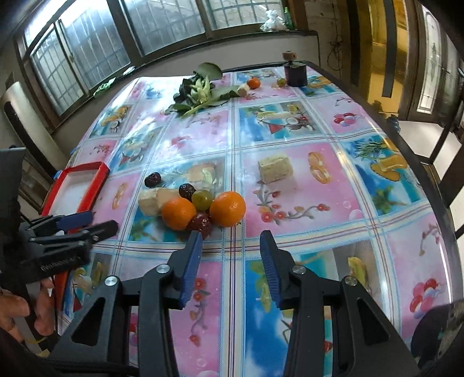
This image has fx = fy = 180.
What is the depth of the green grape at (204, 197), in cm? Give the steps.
Real span ≈ 2.2 cm
Opposite edges: (194, 205), (211, 193)
Apparent span = √((211 - 194)² + (205 - 193)²) = 21 px
Depth = focal length · real span / apparent span = 180 · 2.2 / 21 = 18.9 cm
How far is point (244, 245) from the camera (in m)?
0.166
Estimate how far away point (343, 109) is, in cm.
25.9
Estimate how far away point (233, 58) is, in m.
1.005
